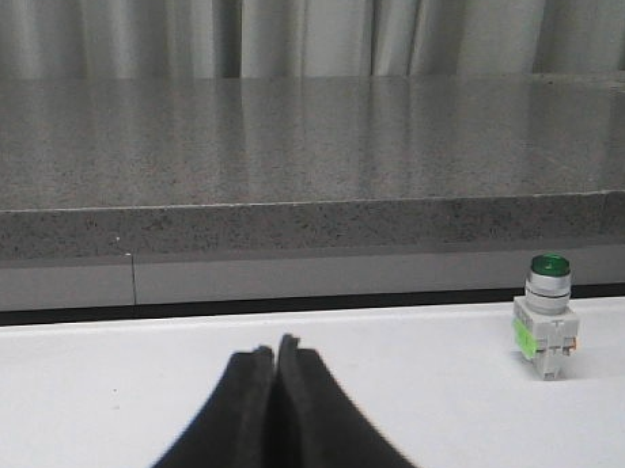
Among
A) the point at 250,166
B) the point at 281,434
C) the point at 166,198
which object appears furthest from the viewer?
the point at 250,166

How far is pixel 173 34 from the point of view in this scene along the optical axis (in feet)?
3.542

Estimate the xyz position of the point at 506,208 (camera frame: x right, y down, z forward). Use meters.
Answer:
(0.150, -0.020, 0.529)

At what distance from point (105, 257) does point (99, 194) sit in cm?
5.2

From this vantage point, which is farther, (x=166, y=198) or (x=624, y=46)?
(x=624, y=46)

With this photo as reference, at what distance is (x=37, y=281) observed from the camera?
1.686 feet

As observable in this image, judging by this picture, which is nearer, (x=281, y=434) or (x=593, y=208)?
(x=281, y=434)

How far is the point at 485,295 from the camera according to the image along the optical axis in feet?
1.881

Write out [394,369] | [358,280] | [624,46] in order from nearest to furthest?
[394,369] < [358,280] < [624,46]

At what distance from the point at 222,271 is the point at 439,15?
750 millimetres

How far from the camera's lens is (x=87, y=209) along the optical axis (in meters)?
0.486

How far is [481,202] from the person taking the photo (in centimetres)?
52.4

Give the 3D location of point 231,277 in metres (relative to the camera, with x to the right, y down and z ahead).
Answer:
(-0.066, 0.035, 0.536)

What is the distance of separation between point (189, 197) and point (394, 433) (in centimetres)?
23.4

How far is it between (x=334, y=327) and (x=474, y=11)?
0.815m

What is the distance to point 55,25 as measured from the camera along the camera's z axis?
1.038 metres

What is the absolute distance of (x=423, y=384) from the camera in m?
0.456

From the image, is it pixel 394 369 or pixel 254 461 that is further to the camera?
pixel 394 369

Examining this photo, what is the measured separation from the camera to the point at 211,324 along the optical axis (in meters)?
0.522

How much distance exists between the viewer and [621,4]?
1165 millimetres

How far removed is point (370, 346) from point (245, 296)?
11.4 cm

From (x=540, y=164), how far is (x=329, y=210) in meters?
0.215

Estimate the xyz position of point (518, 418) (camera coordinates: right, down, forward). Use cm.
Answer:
(12.8, 11.5, 42.5)
